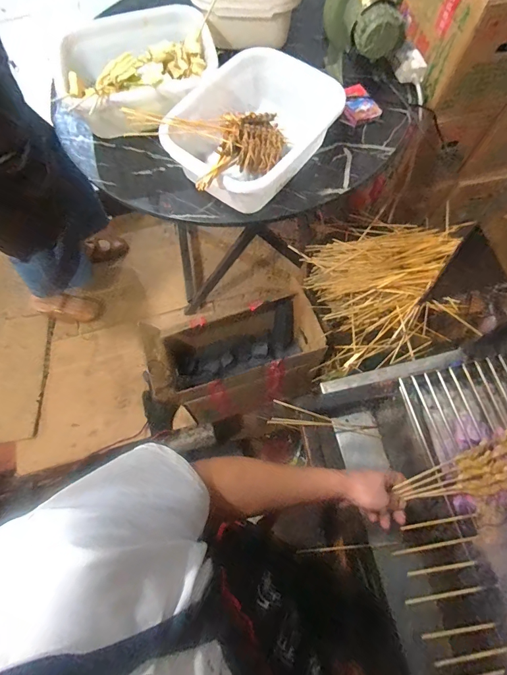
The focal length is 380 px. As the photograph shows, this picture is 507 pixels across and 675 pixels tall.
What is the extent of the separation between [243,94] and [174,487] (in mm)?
735

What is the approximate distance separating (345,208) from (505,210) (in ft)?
2.63

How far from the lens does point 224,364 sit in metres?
1.17

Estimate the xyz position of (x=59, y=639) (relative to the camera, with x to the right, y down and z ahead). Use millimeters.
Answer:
(-111, 173, 217)

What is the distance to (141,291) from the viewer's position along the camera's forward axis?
1.32 metres

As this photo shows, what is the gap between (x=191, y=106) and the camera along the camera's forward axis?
2.258 feet

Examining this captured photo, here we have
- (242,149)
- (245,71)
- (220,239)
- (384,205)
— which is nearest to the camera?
(242,149)

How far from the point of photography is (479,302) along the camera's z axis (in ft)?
3.35

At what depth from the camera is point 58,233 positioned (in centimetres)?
109.7

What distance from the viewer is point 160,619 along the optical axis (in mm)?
237

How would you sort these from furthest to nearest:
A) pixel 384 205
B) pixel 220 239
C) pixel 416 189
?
pixel 220 239 → pixel 416 189 → pixel 384 205

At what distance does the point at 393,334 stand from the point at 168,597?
0.94 m

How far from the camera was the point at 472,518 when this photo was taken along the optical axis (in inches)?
23.13

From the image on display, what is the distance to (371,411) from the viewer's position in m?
0.92

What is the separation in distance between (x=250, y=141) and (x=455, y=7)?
0.62 m

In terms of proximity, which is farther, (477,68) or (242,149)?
(477,68)

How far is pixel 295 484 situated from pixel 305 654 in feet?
1.61

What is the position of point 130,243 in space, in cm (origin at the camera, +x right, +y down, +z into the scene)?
(-49.6, -38.1, 152.7)

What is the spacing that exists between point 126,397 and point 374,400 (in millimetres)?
774

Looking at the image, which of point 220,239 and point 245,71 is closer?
point 245,71

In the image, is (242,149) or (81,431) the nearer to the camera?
(242,149)

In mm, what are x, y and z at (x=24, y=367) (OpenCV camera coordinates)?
(-786, 103, 1300)

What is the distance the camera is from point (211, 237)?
4.814 ft
